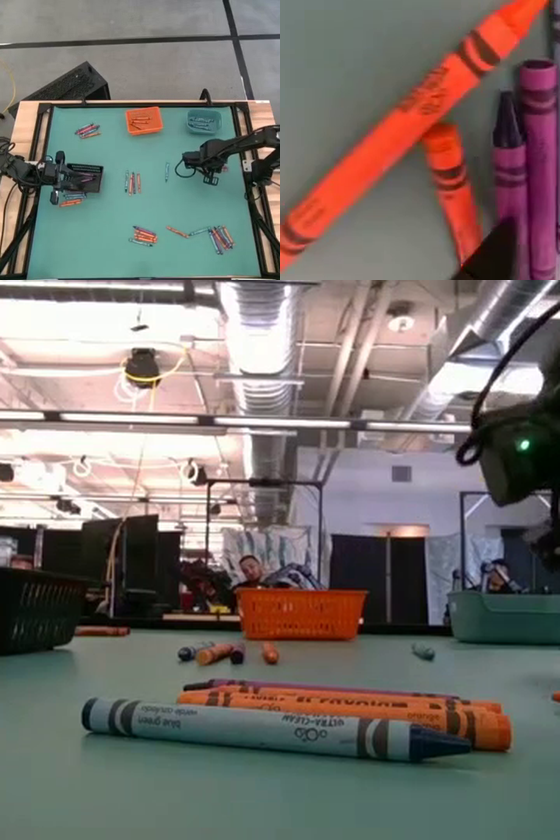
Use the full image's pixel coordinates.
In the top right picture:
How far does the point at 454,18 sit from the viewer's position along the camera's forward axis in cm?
9.0

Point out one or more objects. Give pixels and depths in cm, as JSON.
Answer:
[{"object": "orange crayon", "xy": [404, 111], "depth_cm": 9.5}]

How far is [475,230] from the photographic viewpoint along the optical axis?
0.111 meters

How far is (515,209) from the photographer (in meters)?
0.109

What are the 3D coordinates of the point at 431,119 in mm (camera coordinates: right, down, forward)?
(3, -5, 96)

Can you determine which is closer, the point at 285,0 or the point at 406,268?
the point at 285,0

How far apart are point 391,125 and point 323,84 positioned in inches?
0.66

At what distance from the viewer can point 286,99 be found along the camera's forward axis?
0.310 feet

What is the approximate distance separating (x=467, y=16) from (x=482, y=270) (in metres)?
0.055

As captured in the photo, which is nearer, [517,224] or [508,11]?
[508,11]

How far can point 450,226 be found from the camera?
120 millimetres

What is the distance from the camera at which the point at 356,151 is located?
9.9 centimetres

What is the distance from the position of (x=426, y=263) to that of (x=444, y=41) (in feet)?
0.229

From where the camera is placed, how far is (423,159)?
10.8 cm

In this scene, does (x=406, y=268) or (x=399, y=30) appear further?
(x=406, y=268)

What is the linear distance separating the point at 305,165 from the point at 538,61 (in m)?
0.063

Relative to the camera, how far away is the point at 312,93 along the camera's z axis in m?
0.095

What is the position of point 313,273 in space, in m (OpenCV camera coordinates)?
(-0.030, 0.039, 0.121)
